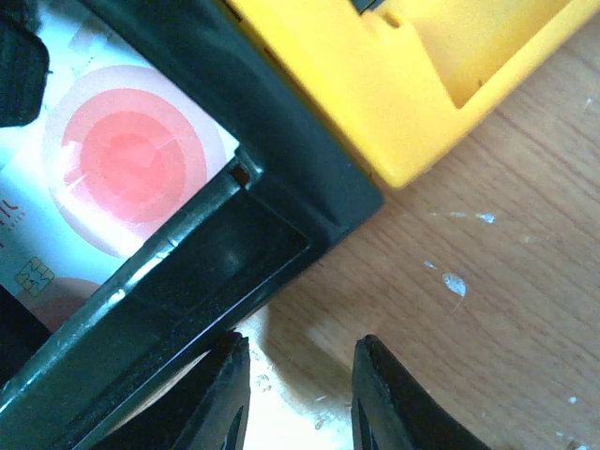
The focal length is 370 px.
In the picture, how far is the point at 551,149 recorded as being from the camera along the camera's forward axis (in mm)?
86

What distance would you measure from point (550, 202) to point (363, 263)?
4.7cm

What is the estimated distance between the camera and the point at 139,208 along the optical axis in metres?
0.103

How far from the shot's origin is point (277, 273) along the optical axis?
0.072 meters

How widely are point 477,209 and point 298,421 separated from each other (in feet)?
0.248

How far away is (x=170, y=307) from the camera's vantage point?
0.238 feet

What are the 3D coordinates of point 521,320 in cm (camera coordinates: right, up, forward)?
(5.4, -2.4, 8.9)

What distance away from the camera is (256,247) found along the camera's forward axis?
0.227 ft

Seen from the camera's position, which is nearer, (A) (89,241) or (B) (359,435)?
(B) (359,435)

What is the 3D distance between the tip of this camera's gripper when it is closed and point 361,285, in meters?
0.022

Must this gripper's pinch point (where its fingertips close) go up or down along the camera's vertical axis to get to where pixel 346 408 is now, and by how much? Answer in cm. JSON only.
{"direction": "down", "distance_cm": 1.8}

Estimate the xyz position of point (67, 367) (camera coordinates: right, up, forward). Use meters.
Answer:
(-0.049, -0.030, 0.076)

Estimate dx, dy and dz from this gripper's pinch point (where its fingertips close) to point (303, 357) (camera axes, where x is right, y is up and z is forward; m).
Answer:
(0.000, -0.005, 0.007)

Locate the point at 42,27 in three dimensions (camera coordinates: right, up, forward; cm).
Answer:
(-6.9, 5.2, 9.7)

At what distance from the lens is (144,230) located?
0.104 m

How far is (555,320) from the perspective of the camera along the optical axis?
87 mm

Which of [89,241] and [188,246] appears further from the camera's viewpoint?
[89,241]

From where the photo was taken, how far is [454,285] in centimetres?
9.2

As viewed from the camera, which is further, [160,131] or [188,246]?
[160,131]

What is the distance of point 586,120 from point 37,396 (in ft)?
0.452

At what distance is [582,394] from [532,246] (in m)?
0.037

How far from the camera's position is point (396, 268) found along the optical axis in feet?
0.314

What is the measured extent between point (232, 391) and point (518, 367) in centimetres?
6.9

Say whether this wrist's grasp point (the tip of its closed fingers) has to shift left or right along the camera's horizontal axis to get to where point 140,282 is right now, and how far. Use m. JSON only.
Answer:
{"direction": "left", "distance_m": 0.032}

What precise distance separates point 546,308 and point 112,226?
11.7 centimetres
